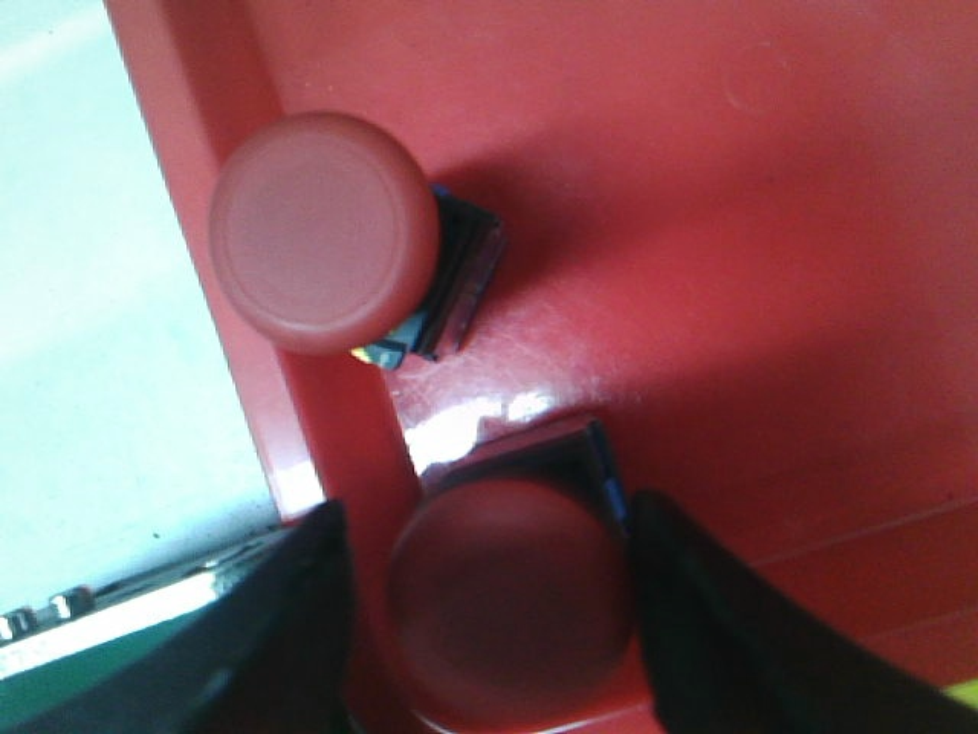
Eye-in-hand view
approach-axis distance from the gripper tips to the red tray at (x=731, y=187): 0.088 metres
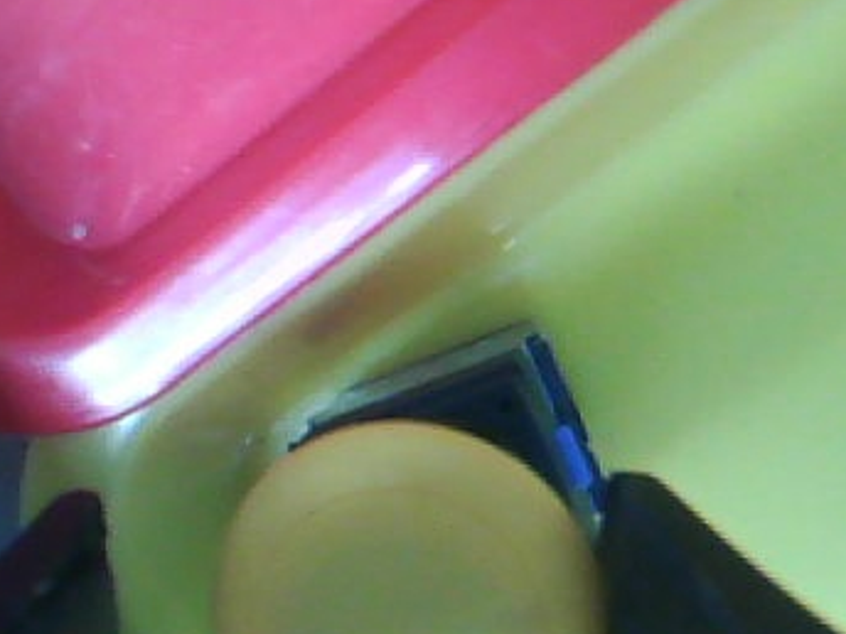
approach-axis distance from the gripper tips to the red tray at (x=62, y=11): 0.097 metres
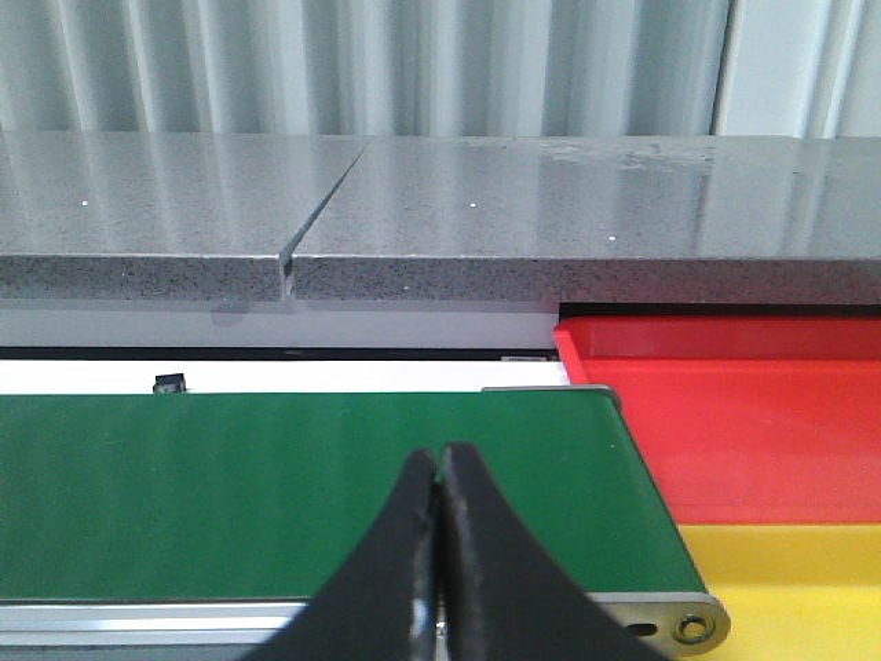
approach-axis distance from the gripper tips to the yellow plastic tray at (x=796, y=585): 0.173 metres
